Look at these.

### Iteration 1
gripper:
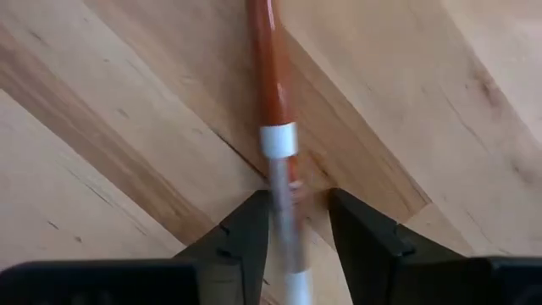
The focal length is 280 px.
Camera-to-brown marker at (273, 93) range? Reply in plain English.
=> From the lens, the brown marker at (273, 93) is about 3.4 in away.
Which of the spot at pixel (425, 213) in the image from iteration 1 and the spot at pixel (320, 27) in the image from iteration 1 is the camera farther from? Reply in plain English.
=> Comparing how far the spot at pixel (425, 213) in the image from iteration 1 and the spot at pixel (320, 27) in the image from iteration 1 are from the camera, the farther is the spot at pixel (425, 213) in the image from iteration 1.
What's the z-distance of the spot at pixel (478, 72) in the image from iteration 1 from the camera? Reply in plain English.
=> The distance from the camera to the spot at pixel (478, 72) in the image from iteration 1 is 3.7 in.

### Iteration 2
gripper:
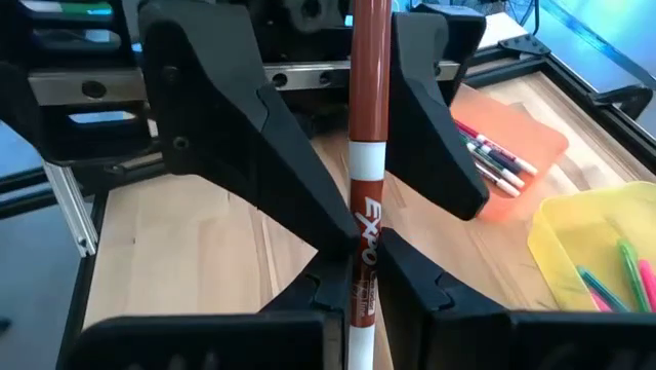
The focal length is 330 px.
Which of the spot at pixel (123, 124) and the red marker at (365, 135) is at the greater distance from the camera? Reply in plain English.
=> Of the spot at pixel (123, 124) and the red marker at (365, 135), the more distant from the viewpoint is the spot at pixel (123, 124).
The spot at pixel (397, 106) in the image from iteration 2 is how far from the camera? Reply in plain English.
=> The spot at pixel (397, 106) in the image from iteration 2 has a depth from the camera of 4.5 in.
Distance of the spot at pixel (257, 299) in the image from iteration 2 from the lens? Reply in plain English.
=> The spot at pixel (257, 299) in the image from iteration 2 sits 15.0 in from the camera.
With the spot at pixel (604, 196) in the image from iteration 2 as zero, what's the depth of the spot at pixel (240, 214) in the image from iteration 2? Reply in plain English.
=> Measured from the camera, the spot at pixel (240, 214) in the image from iteration 2 sits behind the spot at pixel (604, 196) in the image from iteration 2 by 4.4 in.
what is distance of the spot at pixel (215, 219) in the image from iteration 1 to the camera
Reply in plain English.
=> Measured from the camera, the spot at pixel (215, 219) in the image from iteration 1 is 4.1 in away.
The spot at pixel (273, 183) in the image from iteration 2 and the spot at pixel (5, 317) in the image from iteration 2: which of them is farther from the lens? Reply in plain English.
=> Comparing how far the spot at pixel (273, 183) in the image from iteration 2 and the spot at pixel (5, 317) in the image from iteration 2 are from the camera, the farther is the spot at pixel (5, 317) in the image from iteration 2.
